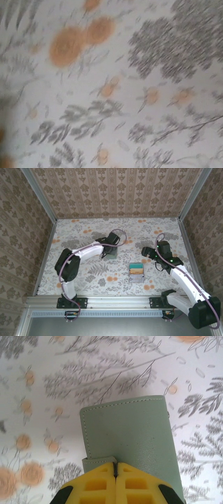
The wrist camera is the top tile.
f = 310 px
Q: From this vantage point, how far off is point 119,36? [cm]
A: 31.7 centimetres
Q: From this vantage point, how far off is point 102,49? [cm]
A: 32.3 centimetres
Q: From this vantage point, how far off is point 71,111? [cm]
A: 31.7 centimetres
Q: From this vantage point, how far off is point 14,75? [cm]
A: 37.5 centimetres
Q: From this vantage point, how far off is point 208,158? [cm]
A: 23.3 centimetres
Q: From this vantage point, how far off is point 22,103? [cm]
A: 35.4 centimetres
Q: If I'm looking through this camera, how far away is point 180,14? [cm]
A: 28.9 centimetres
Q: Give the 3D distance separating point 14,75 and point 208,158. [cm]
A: 24.0 centimetres
